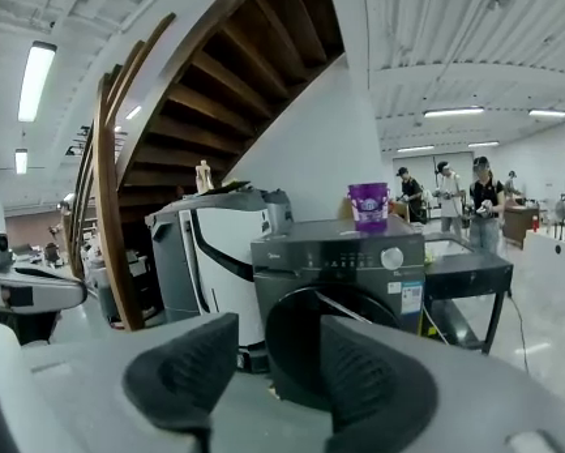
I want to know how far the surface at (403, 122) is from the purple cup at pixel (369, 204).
4.01 m.

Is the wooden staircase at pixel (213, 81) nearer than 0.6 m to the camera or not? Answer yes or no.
No.

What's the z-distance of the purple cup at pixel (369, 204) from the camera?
0.71 m.

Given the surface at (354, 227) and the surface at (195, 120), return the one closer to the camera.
The surface at (354, 227).

